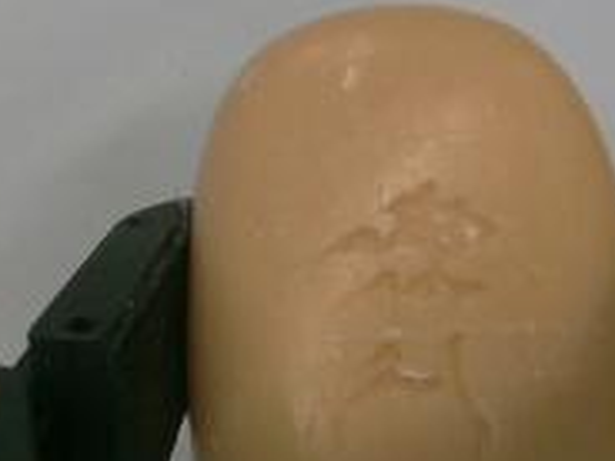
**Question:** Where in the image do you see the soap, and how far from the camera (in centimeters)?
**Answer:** (429, 312), 7.5 centimetres

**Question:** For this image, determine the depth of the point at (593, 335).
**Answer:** About 7.6 centimetres.

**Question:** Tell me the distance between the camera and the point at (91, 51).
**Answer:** About 18.5 centimetres.

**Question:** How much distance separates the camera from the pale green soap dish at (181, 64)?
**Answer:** This image doesn't seem to have a pale green soap dish in it.

